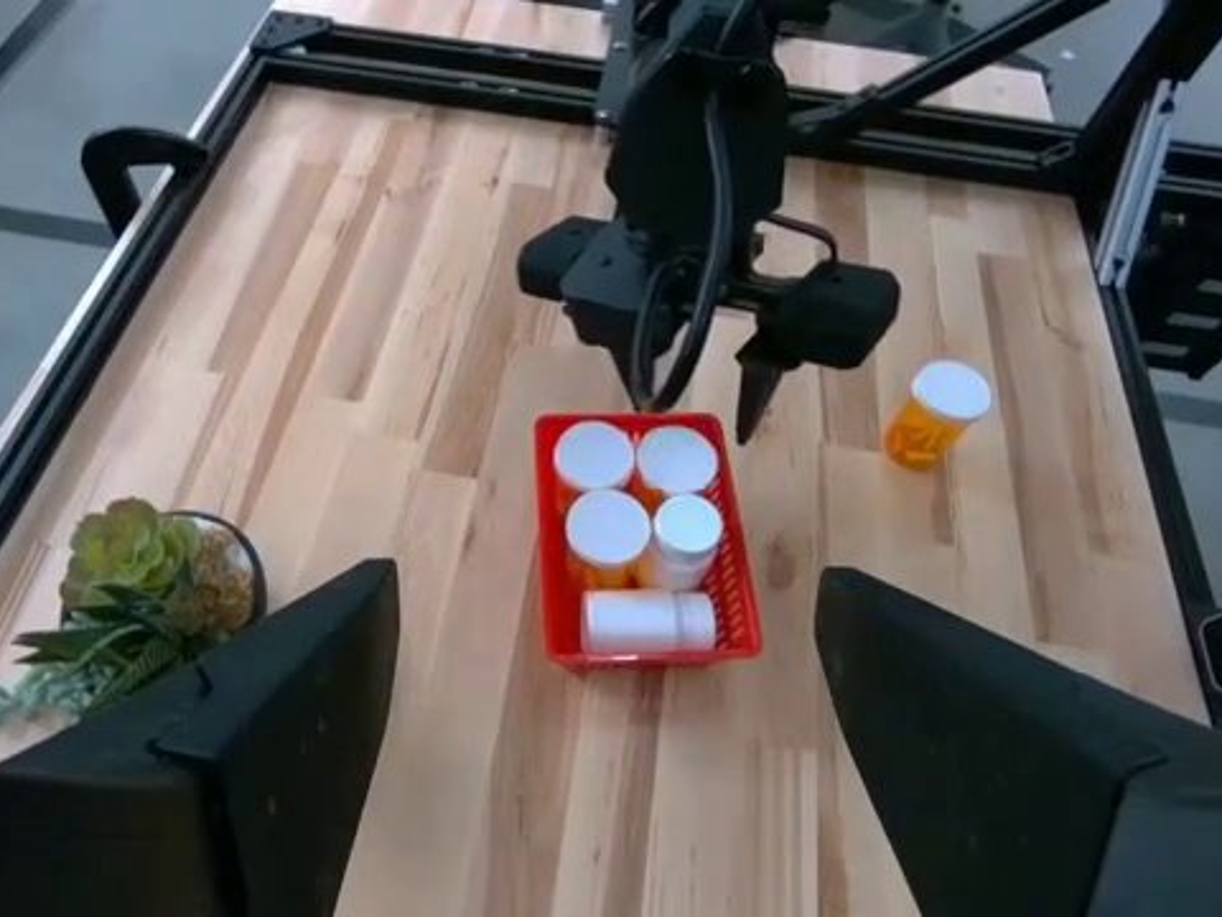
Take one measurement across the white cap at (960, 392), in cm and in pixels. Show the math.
Actual size: about 4.9 cm
Opposite edges: (912, 392), (991, 392)
Size in the image = 991 - 912 = 79 px
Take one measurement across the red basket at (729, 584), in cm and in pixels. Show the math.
Actual size: about 11.4 cm
Opposite edges: (537, 544), (741, 534)
Size in the image = sqrt((741 - 537)^2 + (544 - 534)^2) = 204 px
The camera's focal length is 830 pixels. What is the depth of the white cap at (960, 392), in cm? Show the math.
Distance = focal length * actual size / size in the image = 830 * 4.9 / 79 = 51.5 cm
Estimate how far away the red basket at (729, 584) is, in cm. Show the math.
Distance = focal length * actual size / size in the image = 830 * 11.4 / 204 = 46.4 cm
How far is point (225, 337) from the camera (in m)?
0.59
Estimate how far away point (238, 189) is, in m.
0.67
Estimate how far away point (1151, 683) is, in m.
0.48
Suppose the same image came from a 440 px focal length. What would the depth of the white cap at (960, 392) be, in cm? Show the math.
Distance = focal length * actual size / size in the image = 440 * 4.9 / 79 = 27.3 cm
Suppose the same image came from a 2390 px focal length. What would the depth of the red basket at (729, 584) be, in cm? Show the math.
Distance = focal length * actual size / size in the image = 2390 * 11.4 / 204 = 133.6 cm
